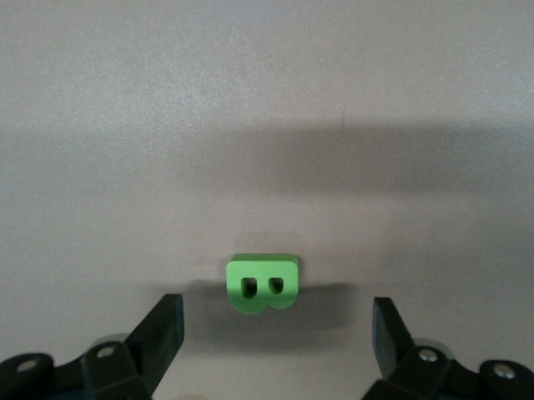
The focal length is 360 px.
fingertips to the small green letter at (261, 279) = 22mm
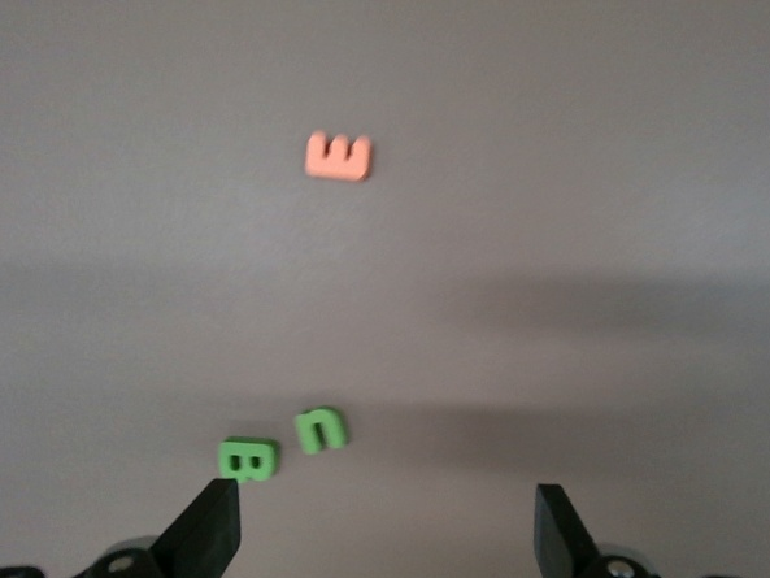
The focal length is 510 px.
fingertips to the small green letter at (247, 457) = 150mm
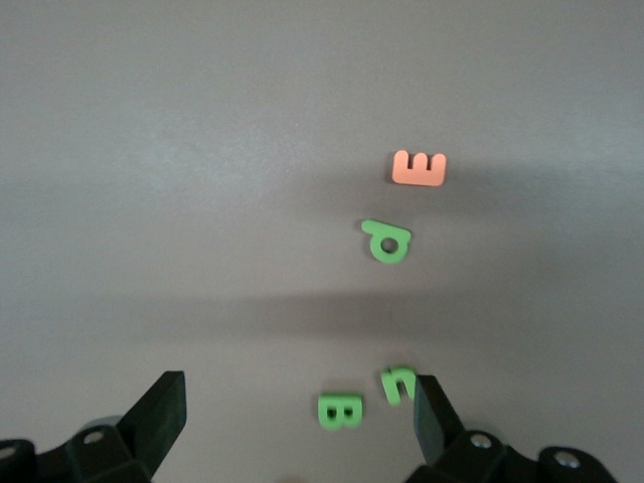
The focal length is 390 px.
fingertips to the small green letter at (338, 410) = 126mm
